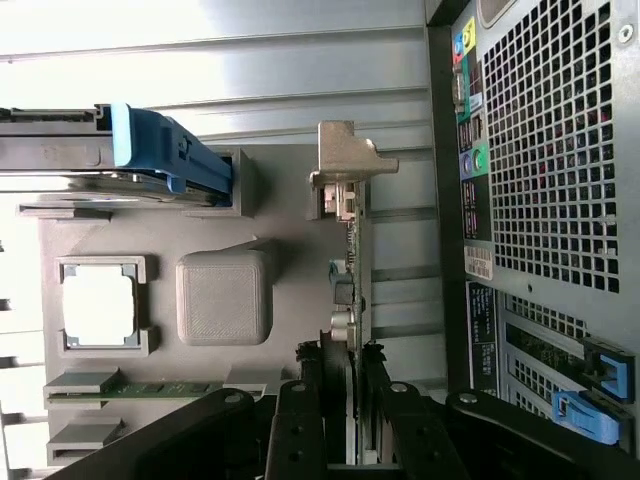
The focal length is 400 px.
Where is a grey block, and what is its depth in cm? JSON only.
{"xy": [225, 295], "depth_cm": 12.1}
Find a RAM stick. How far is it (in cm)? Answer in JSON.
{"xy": [131, 389], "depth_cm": 25.0}
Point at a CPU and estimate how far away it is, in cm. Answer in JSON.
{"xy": [98, 305], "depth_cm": 24.4}
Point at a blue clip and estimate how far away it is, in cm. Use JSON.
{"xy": [164, 151], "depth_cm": 11.3}
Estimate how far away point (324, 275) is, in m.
0.263
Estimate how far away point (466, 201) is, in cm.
24.2
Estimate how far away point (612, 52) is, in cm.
12.0
